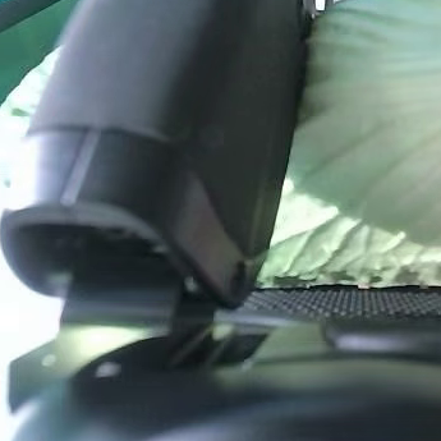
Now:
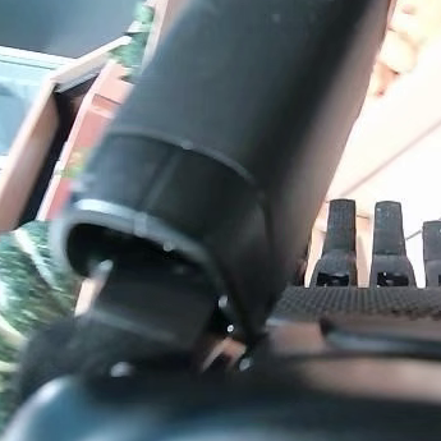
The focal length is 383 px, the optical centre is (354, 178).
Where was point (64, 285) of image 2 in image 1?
hidden
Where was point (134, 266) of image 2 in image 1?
on the gripper
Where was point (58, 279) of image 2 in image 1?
hidden
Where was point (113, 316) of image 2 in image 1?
on the gripper
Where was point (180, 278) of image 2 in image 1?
on the gripper
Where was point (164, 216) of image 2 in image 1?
on the gripper
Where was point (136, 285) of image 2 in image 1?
on the gripper
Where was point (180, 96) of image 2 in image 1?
moved
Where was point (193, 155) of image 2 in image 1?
on the gripper
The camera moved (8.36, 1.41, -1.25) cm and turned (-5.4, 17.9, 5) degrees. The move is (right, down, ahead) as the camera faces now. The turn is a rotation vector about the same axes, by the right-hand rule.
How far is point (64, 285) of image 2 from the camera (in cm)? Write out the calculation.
Same point in image 1: hidden, so can't triangulate
Estimated depth: about 32.2 cm
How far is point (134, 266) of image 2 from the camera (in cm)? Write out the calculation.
Same point in image 1: it moves with the camera, so can't triangulate
Estimated depth: about 5.5 cm
